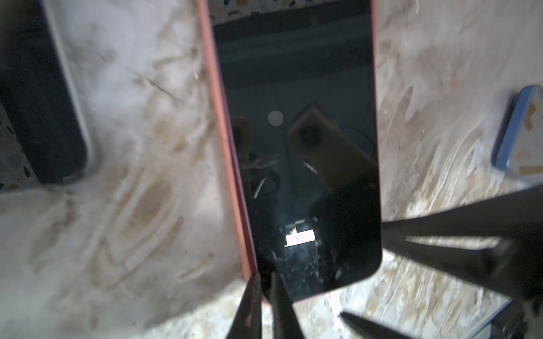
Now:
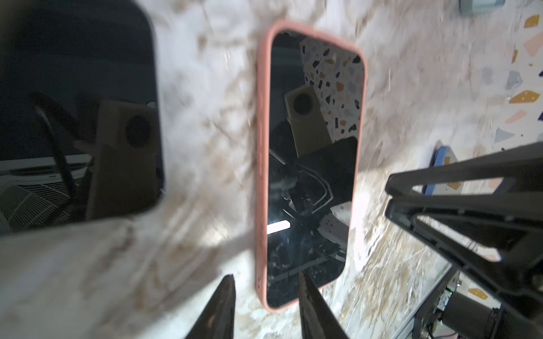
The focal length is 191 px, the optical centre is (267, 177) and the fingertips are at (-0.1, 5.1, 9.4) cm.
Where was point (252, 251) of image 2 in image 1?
[225, 230]
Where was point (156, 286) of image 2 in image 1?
[111, 263]
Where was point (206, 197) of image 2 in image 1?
[153, 167]
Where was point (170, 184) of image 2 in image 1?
[106, 155]
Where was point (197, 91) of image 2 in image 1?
[120, 42]
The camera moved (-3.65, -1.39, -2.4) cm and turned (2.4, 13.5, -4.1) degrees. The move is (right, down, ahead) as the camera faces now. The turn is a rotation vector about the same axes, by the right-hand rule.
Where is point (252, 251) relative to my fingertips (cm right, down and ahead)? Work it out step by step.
In image 1: (225, 230)
Lens distortion: small
With the camera's turn undone = (225, 230) rotated by (-2.4, -13.5, 4.1) degrees = (169, 239)
Disparity in x = 169 - 252 = -83 px
Pixels from centre = 169 - 267 = -98 px
Depth = (focal length * move right - pixels from centre * move ahead) / disparity = (191 * (-3.65) - (-98) * (-2.4)) / (-83) = (-697.15 - 235.2) / (-83) = -932.35 / (-83) = 11.2 cm
Right of the camera ≈ -0.9 cm
Down from the camera ≈ 4.0 cm
Offset = (right, down, depth) - fingertips = (-0.9, 4.0, 11.2) - (-0.1, 5.1, 9.4) = (-0.8, -1.1, 1.8) cm
Between the fingers? no
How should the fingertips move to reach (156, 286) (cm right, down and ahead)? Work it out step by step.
In image 1: (111, 263)
Lens distortion: small
With the camera's turn undone = (111, 263) rotated by (-2.4, -13.5, 4.1) degrees = (1, 283)
Disparity in x = 1 - 156 = -155 px
Pixels from centre = 1 - 267 = -266 px
Depth = (focal length * move right - pixels from centre * move ahead) / disparity = (191 * (-3.65) - (-266) * (-2.4)) / (-155) = (-697.15 - 638.4) / (-155) = -1335.55 / (-155) = 8.6 cm
Right of the camera ≈ -5.0 cm
Down from the camera ≈ 4.6 cm
Offset = (right, down, depth) - fingertips = (-5.0, 4.6, 8.6) - (-0.1, 5.1, 9.4) = (-4.9, -0.5, -0.8) cm
Between the fingers? maybe
